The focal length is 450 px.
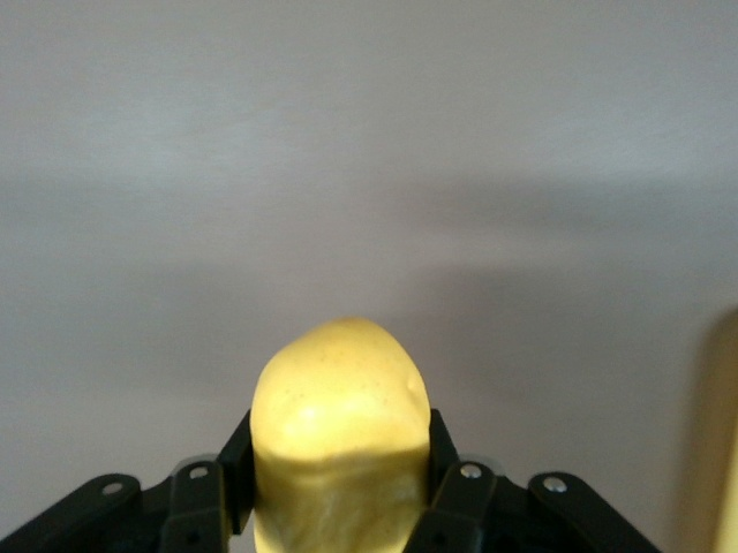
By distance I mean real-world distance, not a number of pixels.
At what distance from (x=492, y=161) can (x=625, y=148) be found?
79mm

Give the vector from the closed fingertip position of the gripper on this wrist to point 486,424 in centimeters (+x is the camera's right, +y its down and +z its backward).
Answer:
(8.9, 3.7, -14.6)

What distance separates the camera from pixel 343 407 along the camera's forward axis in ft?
0.397

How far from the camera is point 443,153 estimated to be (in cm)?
27.0

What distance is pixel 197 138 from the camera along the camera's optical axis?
0.275 meters

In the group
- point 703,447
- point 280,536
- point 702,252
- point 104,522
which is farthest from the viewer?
point 703,447

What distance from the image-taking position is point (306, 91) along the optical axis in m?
0.266

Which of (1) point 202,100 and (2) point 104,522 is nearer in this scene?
(2) point 104,522

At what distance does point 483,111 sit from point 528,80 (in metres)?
0.030

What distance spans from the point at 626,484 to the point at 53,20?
47.9 centimetres

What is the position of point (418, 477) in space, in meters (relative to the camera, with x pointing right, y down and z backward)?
(0.013, 0.056, -0.128)

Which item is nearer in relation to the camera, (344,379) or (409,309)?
(344,379)

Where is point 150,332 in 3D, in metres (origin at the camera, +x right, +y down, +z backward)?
(-0.152, 0.035, -0.305)

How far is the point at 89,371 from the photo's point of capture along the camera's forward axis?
31.3 centimetres

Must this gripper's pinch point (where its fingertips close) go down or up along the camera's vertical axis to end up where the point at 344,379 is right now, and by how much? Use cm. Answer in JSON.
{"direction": "up", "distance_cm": 3.5}

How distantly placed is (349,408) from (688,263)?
0.859ft

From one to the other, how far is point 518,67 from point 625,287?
0.498ft

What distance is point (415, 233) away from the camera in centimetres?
28.2

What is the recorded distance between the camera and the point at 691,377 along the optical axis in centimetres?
29.6

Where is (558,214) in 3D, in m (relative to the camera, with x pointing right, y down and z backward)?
(0.115, -0.041, -0.275)

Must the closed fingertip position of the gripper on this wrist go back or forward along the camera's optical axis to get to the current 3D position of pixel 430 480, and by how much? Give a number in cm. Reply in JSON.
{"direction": "back", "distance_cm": 2.6}

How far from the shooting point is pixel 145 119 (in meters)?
0.273

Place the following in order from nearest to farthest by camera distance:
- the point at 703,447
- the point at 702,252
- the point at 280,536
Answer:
1. the point at 280,536
2. the point at 702,252
3. the point at 703,447

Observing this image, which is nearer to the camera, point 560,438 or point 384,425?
point 384,425

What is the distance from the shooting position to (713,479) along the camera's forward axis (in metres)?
0.309

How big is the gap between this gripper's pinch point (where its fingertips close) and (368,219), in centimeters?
15.5

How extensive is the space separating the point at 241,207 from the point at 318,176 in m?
0.053
